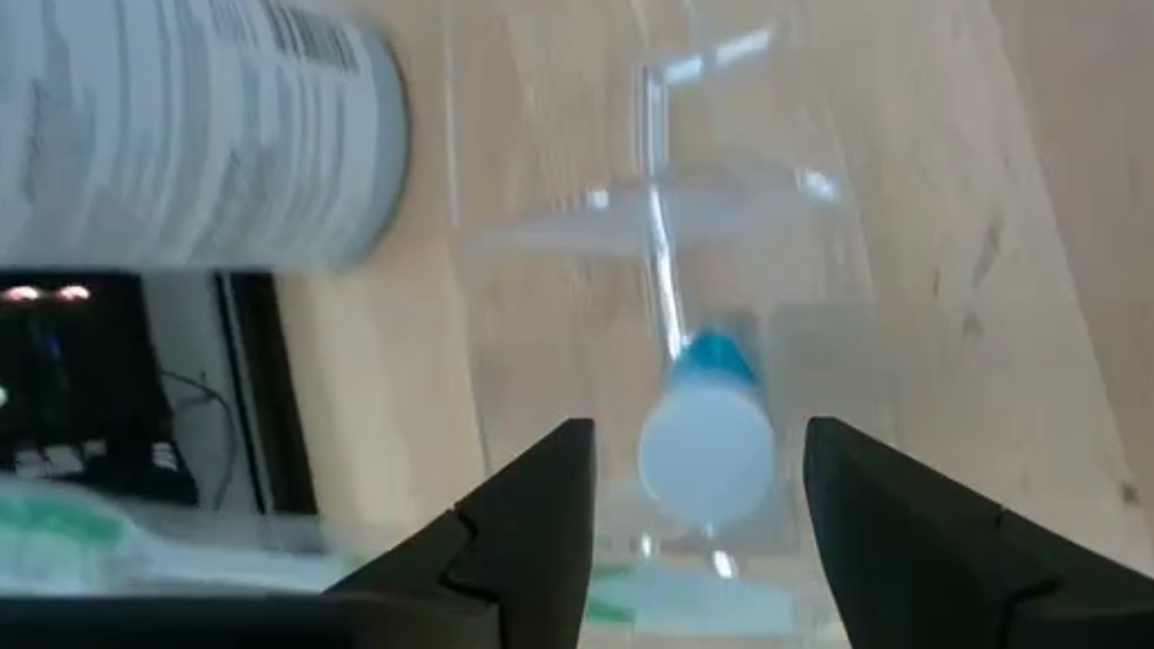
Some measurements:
[request] need width of the white cap at pixel (705, 439)
In cm, please. Format: JSON
[reply] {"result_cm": 2.0}
